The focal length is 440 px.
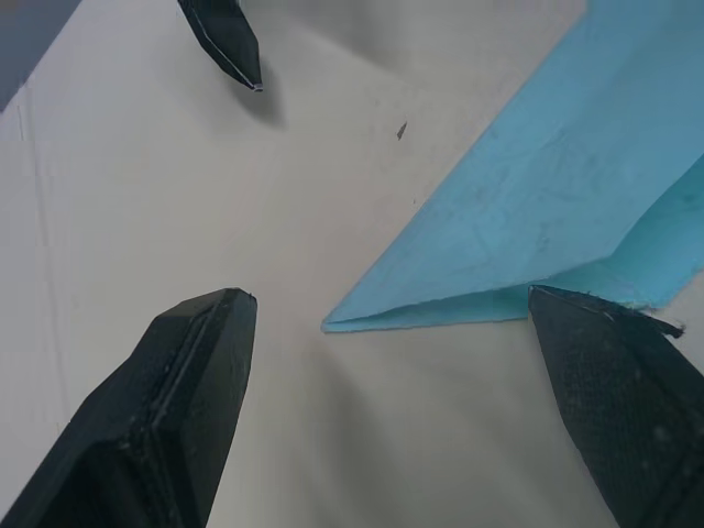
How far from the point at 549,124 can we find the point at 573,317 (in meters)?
0.064

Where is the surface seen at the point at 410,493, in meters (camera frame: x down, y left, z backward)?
(0.057, -0.014, -0.106)

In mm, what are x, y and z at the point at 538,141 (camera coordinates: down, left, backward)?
(-34, -52, -119)

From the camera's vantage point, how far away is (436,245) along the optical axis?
12.1 centimetres

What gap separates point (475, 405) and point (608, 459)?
38 millimetres

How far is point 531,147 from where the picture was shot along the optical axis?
0.119 meters

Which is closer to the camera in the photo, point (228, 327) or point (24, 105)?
point (228, 327)

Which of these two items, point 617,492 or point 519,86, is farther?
point 519,86

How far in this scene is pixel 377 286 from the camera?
13.1cm

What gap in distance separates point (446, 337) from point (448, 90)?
8.4 cm

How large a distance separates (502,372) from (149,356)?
79 mm

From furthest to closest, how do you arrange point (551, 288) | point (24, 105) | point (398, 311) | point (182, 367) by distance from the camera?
1. point (24, 105)
2. point (398, 311)
3. point (551, 288)
4. point (182, 367)

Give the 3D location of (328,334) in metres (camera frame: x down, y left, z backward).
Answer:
(0.023, 0.008, -0.137)

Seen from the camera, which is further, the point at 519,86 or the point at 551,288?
the point at 519,86

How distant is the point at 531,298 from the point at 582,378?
0.074 ft

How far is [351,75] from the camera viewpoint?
17.3 cm

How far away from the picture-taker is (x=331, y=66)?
181 mm

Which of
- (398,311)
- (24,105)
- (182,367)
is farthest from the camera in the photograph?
(24,105)

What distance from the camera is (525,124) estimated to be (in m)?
0.125

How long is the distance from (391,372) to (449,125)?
8.1 cm

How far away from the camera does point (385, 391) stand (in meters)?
0.120

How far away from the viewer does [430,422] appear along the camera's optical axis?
0.110 meters

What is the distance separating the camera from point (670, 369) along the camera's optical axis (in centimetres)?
6.0
